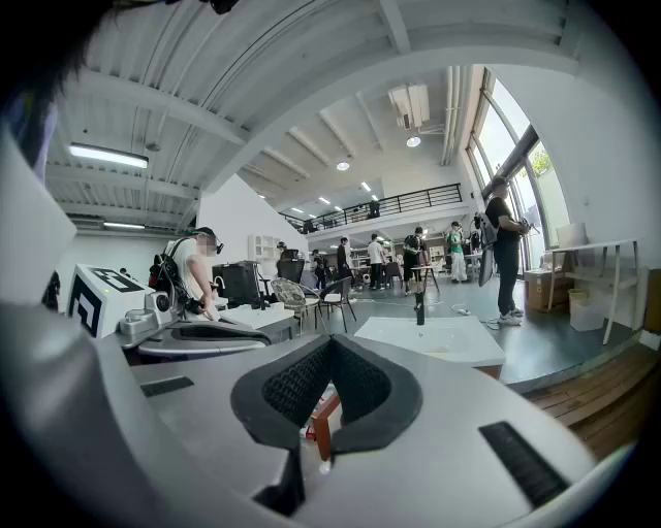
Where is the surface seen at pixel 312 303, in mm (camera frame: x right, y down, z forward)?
(-206, 453, 1532)

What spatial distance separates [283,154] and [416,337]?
6428 millimetres

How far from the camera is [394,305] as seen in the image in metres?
2.75

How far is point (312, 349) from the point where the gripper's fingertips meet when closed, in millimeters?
25

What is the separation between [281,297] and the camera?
56.67 inches

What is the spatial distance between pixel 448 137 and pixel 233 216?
666.0cm

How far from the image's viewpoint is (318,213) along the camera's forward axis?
7118mm

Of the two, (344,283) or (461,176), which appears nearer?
(344,283)

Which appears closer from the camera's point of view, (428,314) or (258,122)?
(258,122)

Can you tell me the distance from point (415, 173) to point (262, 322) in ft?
22.62

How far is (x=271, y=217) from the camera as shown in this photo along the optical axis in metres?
4.74

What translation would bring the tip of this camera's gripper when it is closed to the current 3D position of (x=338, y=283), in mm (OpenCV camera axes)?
(73, 243, 1778)

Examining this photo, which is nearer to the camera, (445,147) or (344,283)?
(344,283)

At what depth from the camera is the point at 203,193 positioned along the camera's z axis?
7.488 feet

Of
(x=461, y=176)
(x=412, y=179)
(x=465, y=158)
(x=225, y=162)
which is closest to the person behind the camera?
(x=225, y=162)

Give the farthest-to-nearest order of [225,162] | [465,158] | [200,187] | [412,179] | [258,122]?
1. [412,179]
2. [465,158]
3. [200,187]
4. [225,162]
5. [258,122]

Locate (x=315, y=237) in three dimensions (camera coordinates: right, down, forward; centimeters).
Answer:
(-78.5, -96.3, 701.6)

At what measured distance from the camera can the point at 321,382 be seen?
0.08 m

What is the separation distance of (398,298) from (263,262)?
347.5 cm

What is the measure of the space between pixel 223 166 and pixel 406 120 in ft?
15.61

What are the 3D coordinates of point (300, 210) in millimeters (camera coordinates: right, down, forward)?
(-1497, -2196, 6885)

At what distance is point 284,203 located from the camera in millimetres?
6478

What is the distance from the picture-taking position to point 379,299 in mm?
3372

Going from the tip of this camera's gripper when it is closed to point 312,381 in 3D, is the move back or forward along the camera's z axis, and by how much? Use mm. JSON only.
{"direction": "back", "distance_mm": 31}

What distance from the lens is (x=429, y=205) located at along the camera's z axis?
17.152ft

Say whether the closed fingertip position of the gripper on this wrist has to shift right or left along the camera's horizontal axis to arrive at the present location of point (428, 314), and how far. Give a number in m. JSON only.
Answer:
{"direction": "right", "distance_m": 1.424}

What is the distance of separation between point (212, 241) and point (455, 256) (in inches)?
200.13
